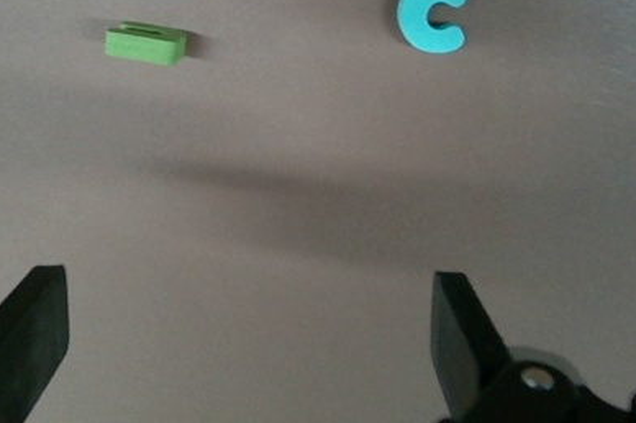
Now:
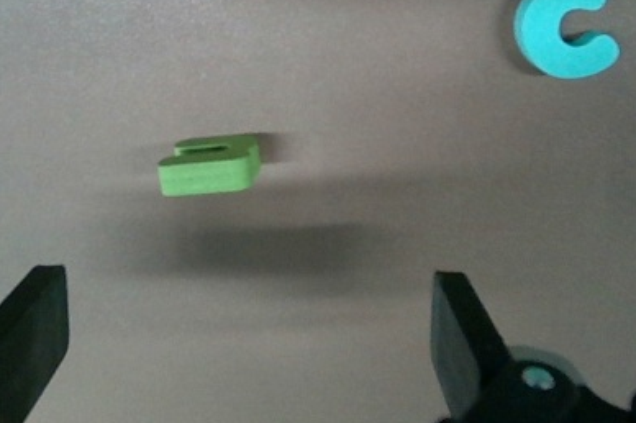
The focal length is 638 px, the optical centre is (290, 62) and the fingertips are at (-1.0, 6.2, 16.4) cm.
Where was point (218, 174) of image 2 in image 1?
[151, 48]
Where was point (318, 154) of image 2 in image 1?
[230, 59]
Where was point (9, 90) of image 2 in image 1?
out of view
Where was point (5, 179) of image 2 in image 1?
out of view
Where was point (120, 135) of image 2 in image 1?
[80, 4]
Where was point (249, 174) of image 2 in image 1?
[175, 56]
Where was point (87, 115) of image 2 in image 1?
out of view
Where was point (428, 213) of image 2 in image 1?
[301, 124]
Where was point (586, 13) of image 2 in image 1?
[449, 8]
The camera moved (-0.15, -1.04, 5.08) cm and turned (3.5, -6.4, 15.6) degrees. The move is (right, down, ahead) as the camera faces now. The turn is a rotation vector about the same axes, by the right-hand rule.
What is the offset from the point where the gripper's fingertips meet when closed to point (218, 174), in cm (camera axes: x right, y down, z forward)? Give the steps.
In image 1: (151, 48)
Lens distortion: small
Corrected for the turn = (151, 48) rotated by (-3.5, 6.4, -15.6) degrees = (230, 114)
Parallax in y = 114 - 174 = -60 px
Pixels from centre = 114 - 62 = 52 px
Depth = (focal length * move down - pixels from centre * move ahead) / parallax = (638 * (-1.04) - 52 * 5.08) / (-60) = (-663.52 - 264.16) / (-60) = -927.68 / (-60) = 15.5 cm
Right of the camera = (x - centre x) * depth / focal length = (218 - 290) * 15.5 / 638 = -1.7 cm
Down from the camera = (y - centre y) * depth / focal length = (174 - 62) * 15.5 / 638 = 2.7 cm
Offset = (right, down, depth) - fingertips = (-1.7, 2.7, 15.5) - (-1.0, 6.2, 16.4) = (-0.7, -3.5, -0.9) cm
Between the fingers? no
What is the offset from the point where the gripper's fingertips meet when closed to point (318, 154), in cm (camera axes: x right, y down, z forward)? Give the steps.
In image 1: (230, 59)
Lens distortion: small
Corrected for the turn = (230, 59) rotated by (-3.5, 6.4, -15.6) degrees = (307, 104)
Parallax in y = 104 - 154 = -50 px
Pixels from centre = 104 - 62 = 42 px
Depth = (focal length * move down - pixels from centre * move ahead) / parallax = (638 * (-1.04) - 42 * 5.08) / (-50) = (-663.52 - 213.36) / (-50) = -876.88 / (-50) = 17.5 cm
Right of the camera = (x - centre x) * depth / focal length = (318 - 290) * 17.5 / 638 = 0.8 cm
Down from the camera = (y - centre y) * depth / focal length = (154 - 62) * 17.5 / 638 = 2.5 cm
Offset = (right, down, depth) - fingertips = (0.8, 2.5, 17.5) - (-1.0, 6.2, 16.4) = (1.8, -3.7, 1.1) cm
Between the fingers? no
